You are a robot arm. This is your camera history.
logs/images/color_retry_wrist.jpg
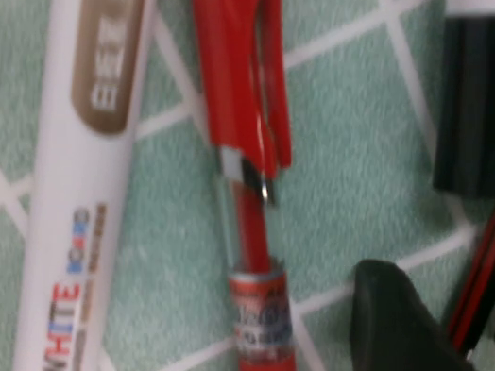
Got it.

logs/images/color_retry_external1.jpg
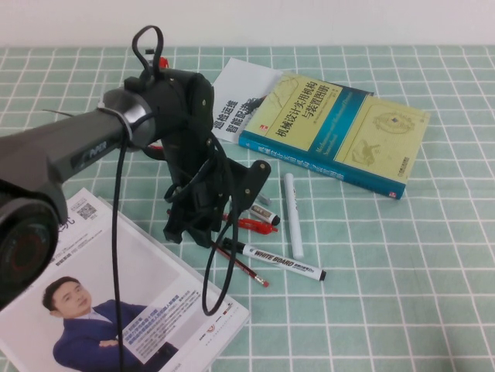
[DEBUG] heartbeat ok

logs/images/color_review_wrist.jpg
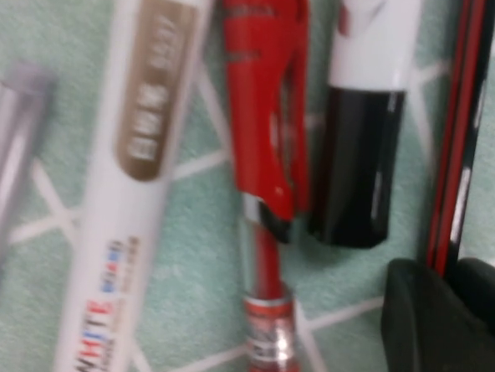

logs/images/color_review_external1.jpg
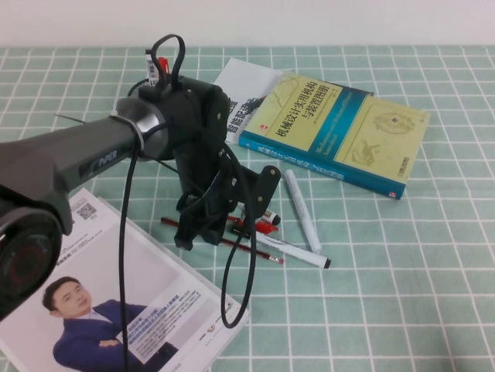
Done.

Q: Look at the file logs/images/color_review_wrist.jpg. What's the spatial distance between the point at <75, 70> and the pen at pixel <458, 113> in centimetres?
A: 7.5 centimetres
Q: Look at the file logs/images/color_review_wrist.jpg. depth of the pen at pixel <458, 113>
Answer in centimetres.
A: 10.1 centimetres
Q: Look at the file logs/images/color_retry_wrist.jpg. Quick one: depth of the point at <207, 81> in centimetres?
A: 9.7 centimetres
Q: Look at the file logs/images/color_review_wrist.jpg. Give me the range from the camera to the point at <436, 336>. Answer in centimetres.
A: 7.9 centimetres
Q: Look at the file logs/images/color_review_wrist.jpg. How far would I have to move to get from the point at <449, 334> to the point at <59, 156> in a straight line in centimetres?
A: 7.9 centimetres
